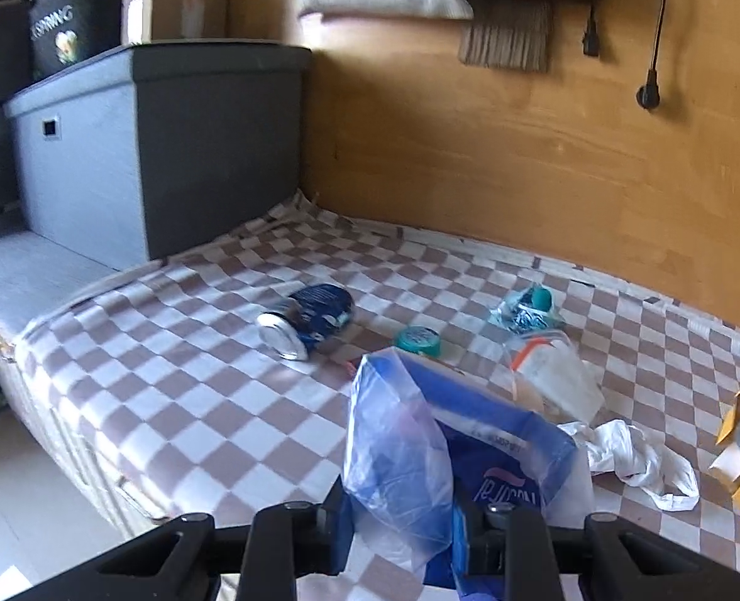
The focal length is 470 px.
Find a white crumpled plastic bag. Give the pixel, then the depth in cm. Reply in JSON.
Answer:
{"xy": [634, 458], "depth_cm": 31.7}

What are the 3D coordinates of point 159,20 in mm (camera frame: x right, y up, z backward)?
(-414, 568, -735)

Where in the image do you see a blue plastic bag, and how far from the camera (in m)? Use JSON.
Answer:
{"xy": [401, 452], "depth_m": 0.115}

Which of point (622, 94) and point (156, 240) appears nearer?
point (622, 94)

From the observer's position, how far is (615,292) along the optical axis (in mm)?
650

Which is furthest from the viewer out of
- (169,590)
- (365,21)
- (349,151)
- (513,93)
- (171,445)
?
(349,151)

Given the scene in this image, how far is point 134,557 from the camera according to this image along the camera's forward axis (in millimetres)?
70

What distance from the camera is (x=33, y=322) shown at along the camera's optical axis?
0.52m

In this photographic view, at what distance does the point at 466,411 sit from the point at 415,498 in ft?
0.13

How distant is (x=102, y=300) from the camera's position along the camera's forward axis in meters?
0.57

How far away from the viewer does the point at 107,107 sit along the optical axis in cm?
59.2

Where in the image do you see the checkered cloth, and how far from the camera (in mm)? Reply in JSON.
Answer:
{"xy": [181, 358], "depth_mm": 481}

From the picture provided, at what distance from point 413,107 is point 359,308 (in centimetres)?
37.5

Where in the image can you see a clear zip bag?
[558, 373]

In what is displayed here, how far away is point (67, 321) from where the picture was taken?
520mm

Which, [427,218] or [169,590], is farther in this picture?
[427,218]

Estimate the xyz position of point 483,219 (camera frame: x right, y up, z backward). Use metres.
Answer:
(0.183, 0.137, -0.752)

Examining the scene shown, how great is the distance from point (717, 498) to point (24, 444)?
1506mm

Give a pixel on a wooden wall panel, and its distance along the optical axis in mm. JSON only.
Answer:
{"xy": [590, 169], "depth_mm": 625}

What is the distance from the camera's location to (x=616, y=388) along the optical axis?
467 millimetres

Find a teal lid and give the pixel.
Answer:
(417, 340)

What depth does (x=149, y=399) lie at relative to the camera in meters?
0.42

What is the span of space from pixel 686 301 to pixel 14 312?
1047 millimetres
